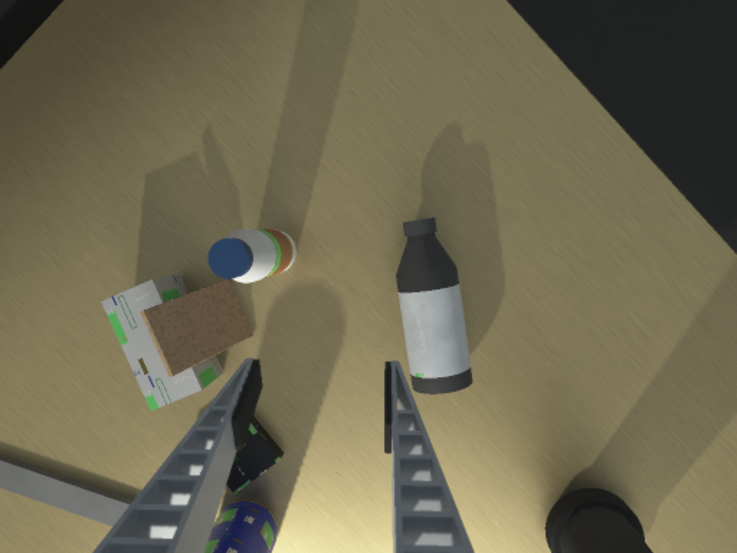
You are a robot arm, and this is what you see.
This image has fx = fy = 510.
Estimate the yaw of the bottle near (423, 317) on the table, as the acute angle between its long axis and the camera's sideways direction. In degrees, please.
81°.
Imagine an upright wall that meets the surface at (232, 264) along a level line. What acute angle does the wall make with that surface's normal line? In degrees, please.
0°.
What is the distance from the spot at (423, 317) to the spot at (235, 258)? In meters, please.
0.172 m.
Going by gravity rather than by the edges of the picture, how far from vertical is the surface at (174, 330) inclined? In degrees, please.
35°.
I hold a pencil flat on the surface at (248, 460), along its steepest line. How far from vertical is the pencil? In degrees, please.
90°.
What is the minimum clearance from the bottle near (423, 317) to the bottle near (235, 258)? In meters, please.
0.101 m.
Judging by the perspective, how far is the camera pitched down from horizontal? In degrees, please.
84°.
